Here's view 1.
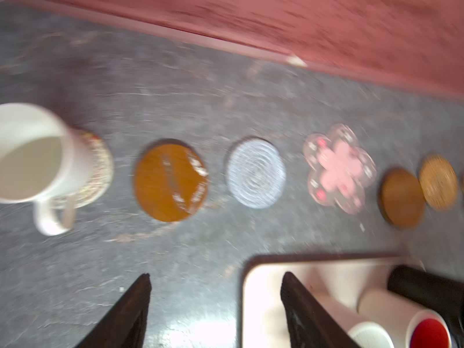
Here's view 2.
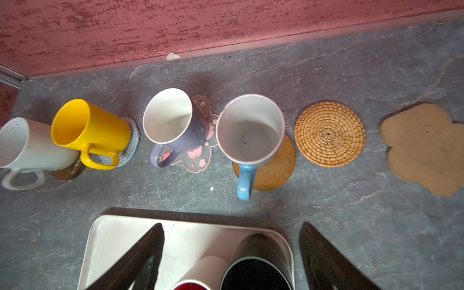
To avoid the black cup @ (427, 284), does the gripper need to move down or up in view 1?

Up

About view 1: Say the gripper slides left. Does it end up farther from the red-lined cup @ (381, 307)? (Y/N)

Y

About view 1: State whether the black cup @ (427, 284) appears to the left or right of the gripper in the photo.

Right

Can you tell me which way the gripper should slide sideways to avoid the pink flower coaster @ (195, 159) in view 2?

Right

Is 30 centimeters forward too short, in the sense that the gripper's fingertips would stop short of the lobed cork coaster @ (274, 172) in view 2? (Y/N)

N

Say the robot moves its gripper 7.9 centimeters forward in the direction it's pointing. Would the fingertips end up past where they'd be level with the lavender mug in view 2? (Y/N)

N

